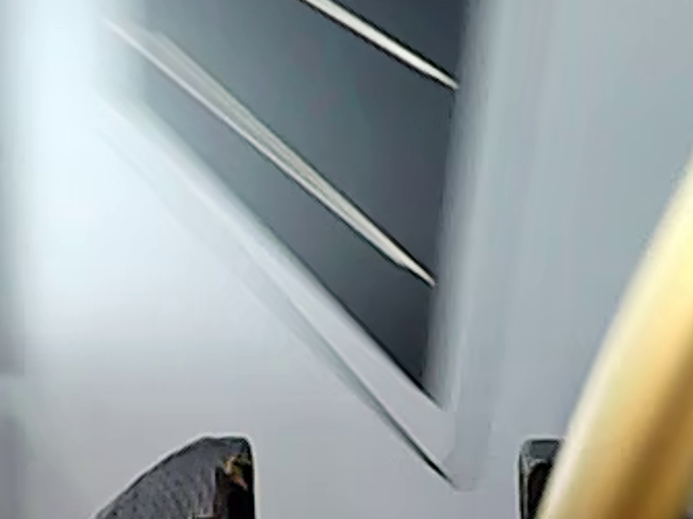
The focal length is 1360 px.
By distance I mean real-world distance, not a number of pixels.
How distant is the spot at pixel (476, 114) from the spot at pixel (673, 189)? Approximately 37 millimetres
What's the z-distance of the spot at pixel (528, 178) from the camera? Approximately 148 millimetres
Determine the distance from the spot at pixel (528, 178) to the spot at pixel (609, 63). Approximately 20 millimetres
